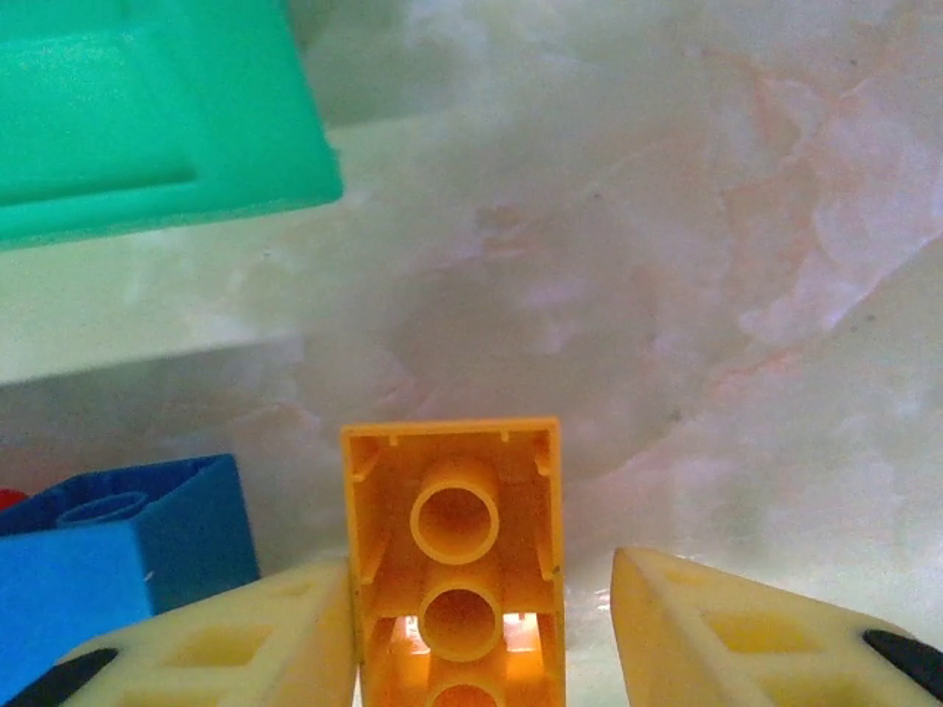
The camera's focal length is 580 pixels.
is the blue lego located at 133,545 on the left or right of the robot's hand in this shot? Left.
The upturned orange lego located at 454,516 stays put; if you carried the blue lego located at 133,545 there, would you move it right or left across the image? Right.
